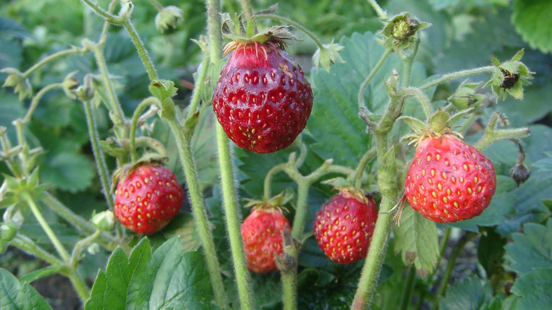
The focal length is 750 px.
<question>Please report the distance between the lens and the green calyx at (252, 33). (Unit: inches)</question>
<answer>Roughly 5.6 inches.</answer>
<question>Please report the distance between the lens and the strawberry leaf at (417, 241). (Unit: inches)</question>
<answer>Roughly 6.6 inches.</answer>
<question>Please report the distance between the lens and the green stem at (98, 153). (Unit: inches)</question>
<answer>Roughly 8.3 inches.</answer>
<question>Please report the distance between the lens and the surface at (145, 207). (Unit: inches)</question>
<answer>Roughly 7.3 inches.</answer>
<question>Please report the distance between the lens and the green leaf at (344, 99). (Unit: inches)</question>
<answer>Roughly 8.2 inches.</answer>
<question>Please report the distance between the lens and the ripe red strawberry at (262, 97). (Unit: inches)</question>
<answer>Roughly 5.6 inches.</answer>
